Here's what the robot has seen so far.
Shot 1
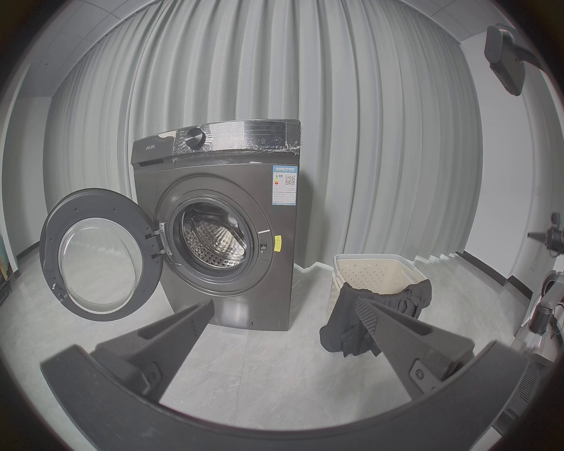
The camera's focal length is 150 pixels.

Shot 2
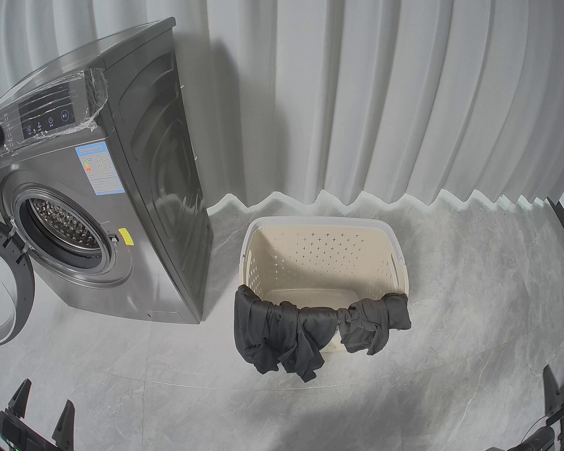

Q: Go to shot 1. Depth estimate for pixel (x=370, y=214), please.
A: Approximately 999 millimeters.
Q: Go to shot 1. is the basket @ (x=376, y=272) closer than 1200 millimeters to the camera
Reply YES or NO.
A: YES.
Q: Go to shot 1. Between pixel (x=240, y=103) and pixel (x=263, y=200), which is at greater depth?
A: Pixel (x=240, y=103).
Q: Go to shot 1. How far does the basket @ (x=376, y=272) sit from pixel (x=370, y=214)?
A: Approximately 472 millimeters.
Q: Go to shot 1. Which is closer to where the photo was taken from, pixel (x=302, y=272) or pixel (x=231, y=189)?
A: Pixel (x=231, y=189).
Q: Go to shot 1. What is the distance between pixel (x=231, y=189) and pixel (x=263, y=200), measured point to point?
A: Approximately 101 millimeters.
